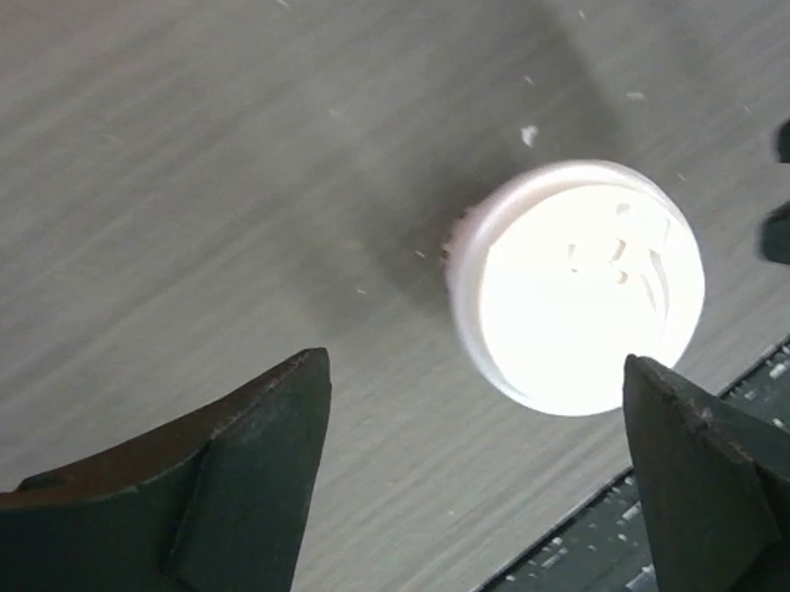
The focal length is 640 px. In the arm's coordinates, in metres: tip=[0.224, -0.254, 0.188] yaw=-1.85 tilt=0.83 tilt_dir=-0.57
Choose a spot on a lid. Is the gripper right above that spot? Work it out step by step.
Lid: pixel (591, 276)
Where the gripper would land: (373, 293)
Offset right in the picture: about 0.059 m
Offset up in the picture: about 0.016 m
Picture right, in the arm's axes = (cos(yaw), sin(yaw)) = (cos(-1.85), sin(-1.85)) = (-0.276, -0.961)
Picture up, in the arm's axes = (-sin(yaw), cos(yaw)) = (0.961, -0.276)
Move = offset right * picture right + offset up * picture up = 0.059 * (-0.276, -0.961) + 0.016 * (0.961, -0.276) = (-0.001, -0.061) m
New position = tip + move = (0.224, -0.254) + (-0.001, -0.061) = (0.223, -0.315) m
Length of the move = sqrt((-0.001)^2 + (-0.061)^2) = 0.061 m
Lined up (within 0.02 m)? 0.061 >= 0.02, so no
